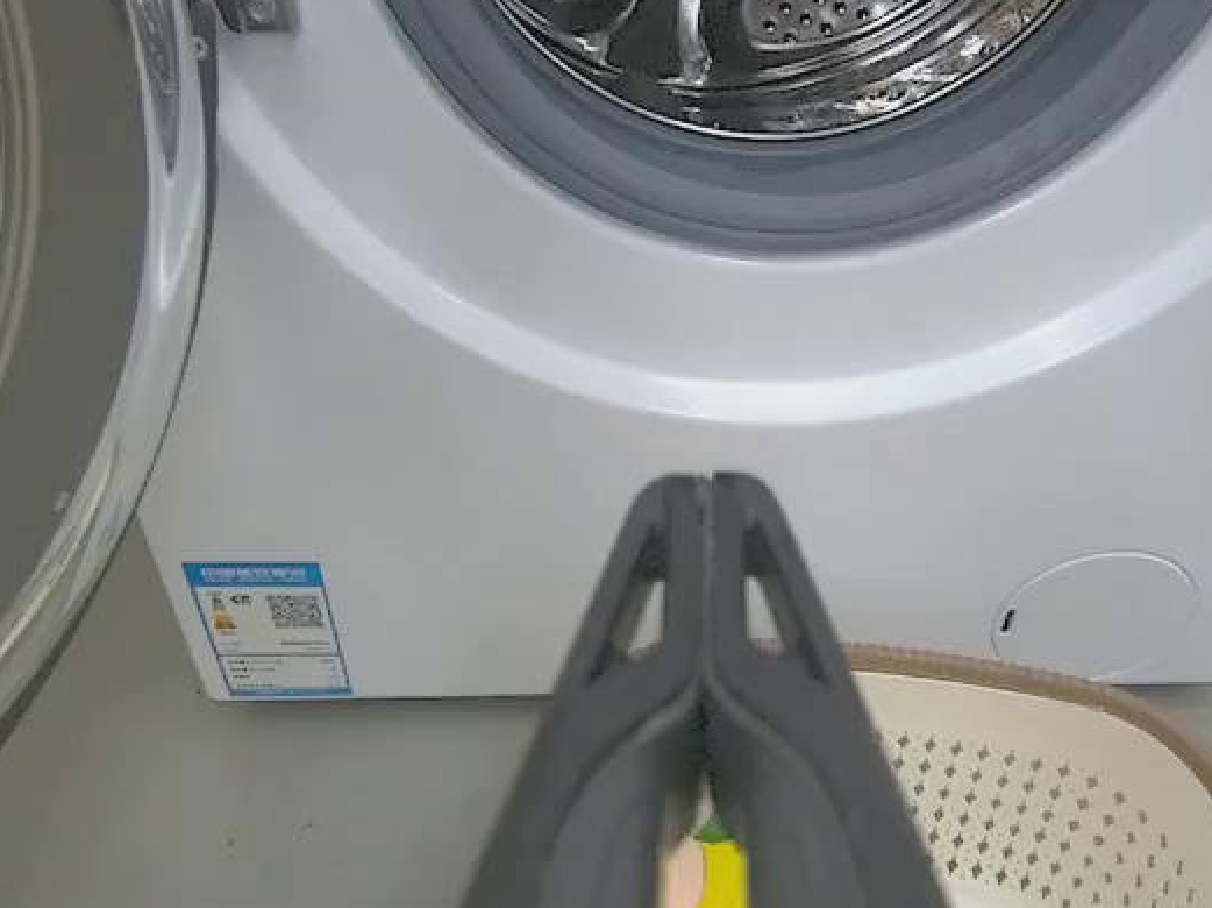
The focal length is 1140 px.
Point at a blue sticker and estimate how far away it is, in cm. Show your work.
Position in the image: (259, 601)
Opposite edges: (202, 632), (335, 629)
Size in pixels = √((335 - 202)² + (632 - 629)²) = 133 px
Physical size ≈ 7.1 cm
Depth = focal length · physical size / size in pixels = 1140 · 7.1 / 133 = 60.9 cm
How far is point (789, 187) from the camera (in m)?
0.486
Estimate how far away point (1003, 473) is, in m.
0.559
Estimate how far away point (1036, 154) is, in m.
0.471
